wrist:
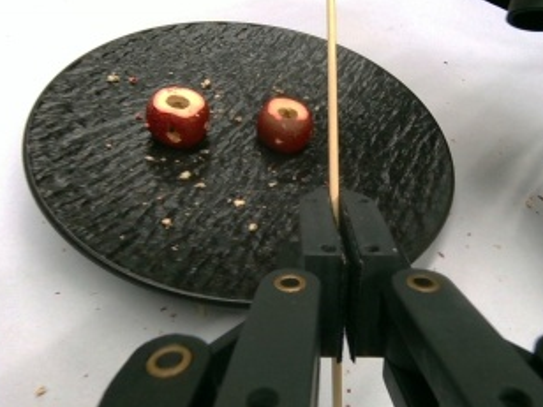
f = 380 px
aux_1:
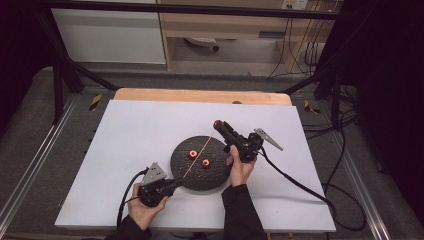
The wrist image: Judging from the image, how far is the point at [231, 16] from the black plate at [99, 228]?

Roughly 23.8 centimetres.

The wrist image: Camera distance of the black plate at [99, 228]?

Maybe 14.7 centimetres.

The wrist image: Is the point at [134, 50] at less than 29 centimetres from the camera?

yes

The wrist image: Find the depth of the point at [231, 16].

31.7 centimetres from the camera.

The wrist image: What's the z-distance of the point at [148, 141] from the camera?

Its depth is about 19.4 centimetres.

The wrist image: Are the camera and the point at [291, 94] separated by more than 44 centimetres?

no

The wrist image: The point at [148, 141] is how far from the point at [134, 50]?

The distance is about 7.3 centimetres.

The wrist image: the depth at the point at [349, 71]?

24.9 centimetres.

